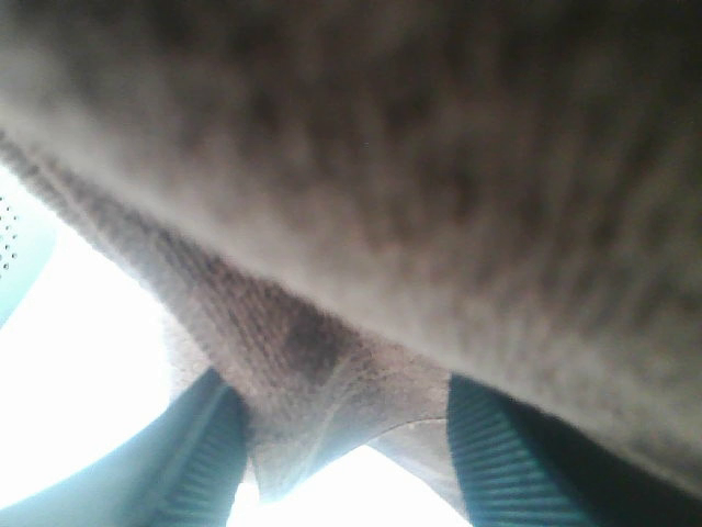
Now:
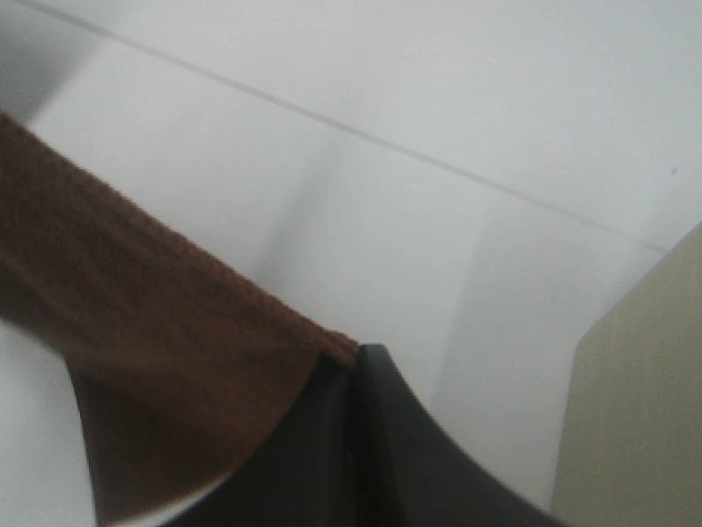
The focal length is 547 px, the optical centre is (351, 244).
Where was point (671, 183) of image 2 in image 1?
out of view
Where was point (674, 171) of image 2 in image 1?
out of view
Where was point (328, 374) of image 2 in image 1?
on the gripper
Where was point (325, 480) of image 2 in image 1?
on the gripper
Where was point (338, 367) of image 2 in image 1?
on the gripper
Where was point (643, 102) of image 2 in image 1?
out of view
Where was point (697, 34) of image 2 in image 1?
out of view
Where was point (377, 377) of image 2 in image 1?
on the gripper
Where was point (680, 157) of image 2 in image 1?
out of view
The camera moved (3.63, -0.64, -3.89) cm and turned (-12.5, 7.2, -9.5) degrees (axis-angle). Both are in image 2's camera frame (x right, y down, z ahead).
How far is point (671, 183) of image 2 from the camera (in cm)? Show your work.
In image 1: out of view, so can't triangulate
Depth by eye ≈ 53.3 cm
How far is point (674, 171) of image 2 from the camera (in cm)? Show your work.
In image 1: out of view, so can't triangulate
Depth by eye ≈ 54.1 cm
